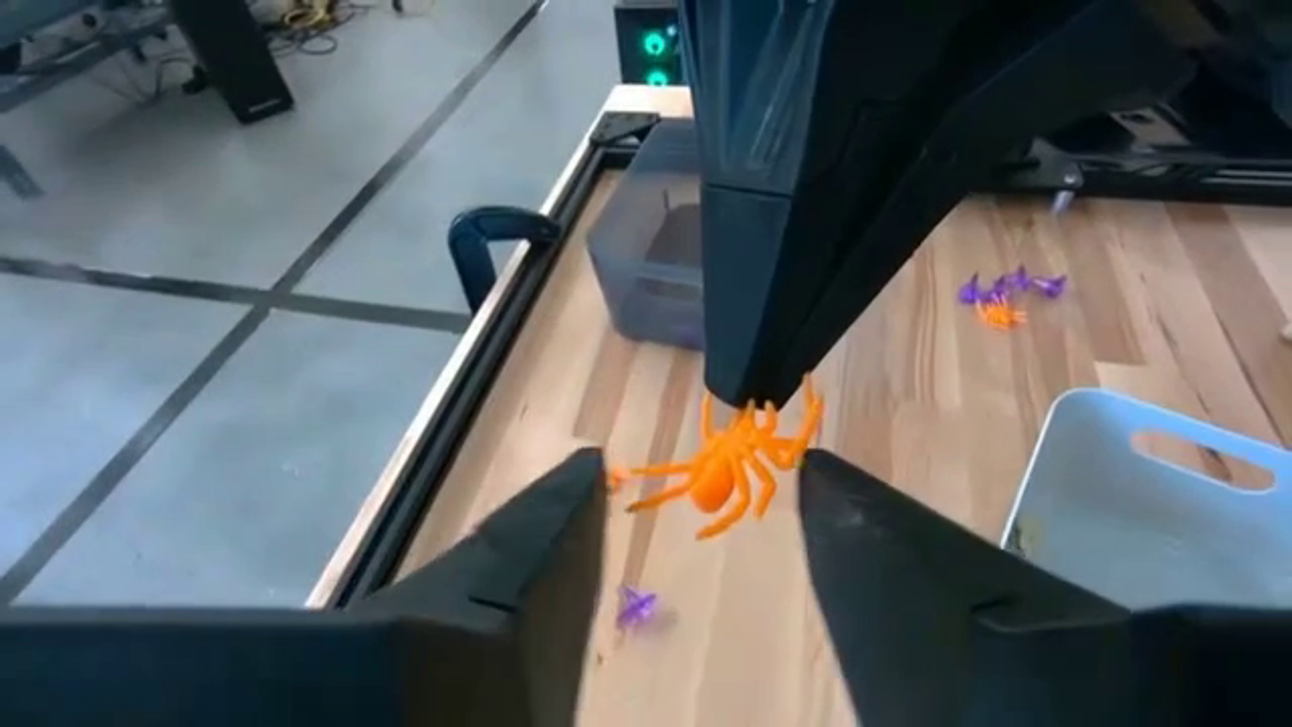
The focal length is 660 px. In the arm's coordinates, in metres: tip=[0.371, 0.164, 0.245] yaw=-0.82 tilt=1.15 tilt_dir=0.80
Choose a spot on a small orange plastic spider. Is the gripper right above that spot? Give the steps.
Small orange plastic spider: pixel (721, 469)
Going straight down, the gripper lands at: (710, 482)
Error right in the image ≈ 0.001 m
Error up in the image ≈ 0.000 m
Image right, in the arm's axes = (cos(yaw), sin(yaw)) = (cos(-0.82), sin(-0.82)) = (0.682, -0.731)
Image up, in the arm's axes = (-sin(yaw), cos(yaw)) = (0.731, 0.682)
Move = error right × image right + error up × image up = 0.001 × (0.682, -0.731) + 0.000 × (0.731, 0.682) = (0.001, -0.001) m
New position = tip + move = (0.371, 0.164) + (0.001, -0.001) = (0.372, 0.163) m
Length of the move = √(0.001² + (-0.001)²) = 0.001 m
Lined up (within 0.02 m)? 0.001 < 0.02, so yes
